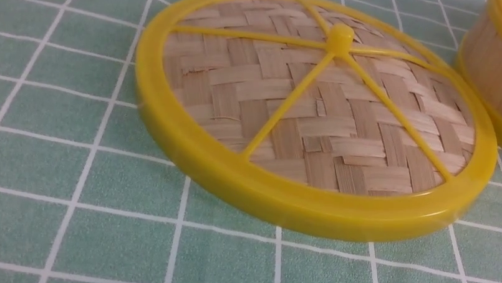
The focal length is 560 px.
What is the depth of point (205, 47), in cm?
31.3
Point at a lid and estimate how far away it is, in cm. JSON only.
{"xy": [310, 114], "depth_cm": 28.7}
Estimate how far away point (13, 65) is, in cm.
29.8
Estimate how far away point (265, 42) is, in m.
0.320
